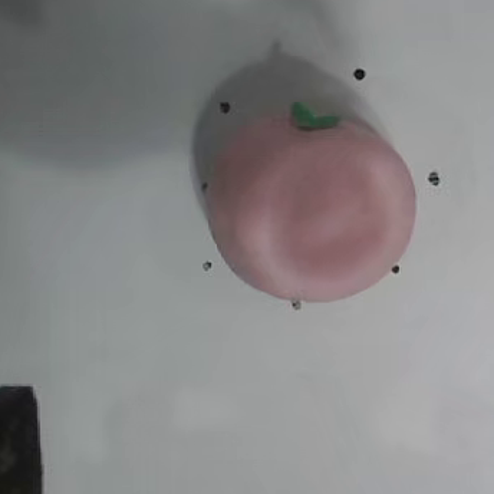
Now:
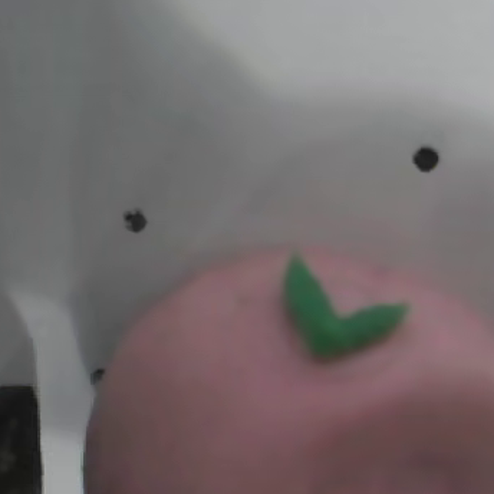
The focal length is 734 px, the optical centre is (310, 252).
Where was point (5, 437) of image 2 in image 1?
on the gripper
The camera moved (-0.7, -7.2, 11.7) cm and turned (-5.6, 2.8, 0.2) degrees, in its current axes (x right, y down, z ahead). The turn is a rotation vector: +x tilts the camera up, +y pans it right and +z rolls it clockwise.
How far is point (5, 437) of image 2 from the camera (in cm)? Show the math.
In image 1: it moves with the camera, so can't triangulate
Depth by eye ≈ 10.7 cm
